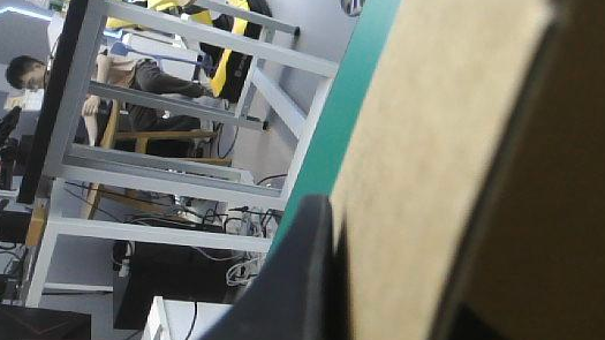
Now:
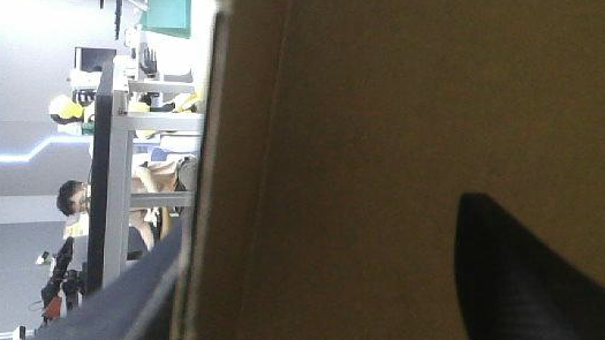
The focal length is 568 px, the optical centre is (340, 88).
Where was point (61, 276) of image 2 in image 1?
[1, 141]
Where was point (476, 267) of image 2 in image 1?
on the gripper
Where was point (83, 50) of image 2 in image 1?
out of view
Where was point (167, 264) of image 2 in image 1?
on the gripper
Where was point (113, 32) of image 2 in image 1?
out of view
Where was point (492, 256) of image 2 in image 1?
on the gripper
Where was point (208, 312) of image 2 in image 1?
on the gripper
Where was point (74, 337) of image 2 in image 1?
on the gripper
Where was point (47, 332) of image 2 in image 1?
on the gripper
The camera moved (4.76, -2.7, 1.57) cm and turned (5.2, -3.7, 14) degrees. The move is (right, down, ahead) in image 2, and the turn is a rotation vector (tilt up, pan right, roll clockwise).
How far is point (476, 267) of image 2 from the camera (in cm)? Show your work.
Match in image 1: it moves with the camera, so can't triangulate
Depth: about 10.4 cm
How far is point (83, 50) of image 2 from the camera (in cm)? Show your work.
Match in image 1: out of view, so can't triangulate
Depth: about 527.7 cm
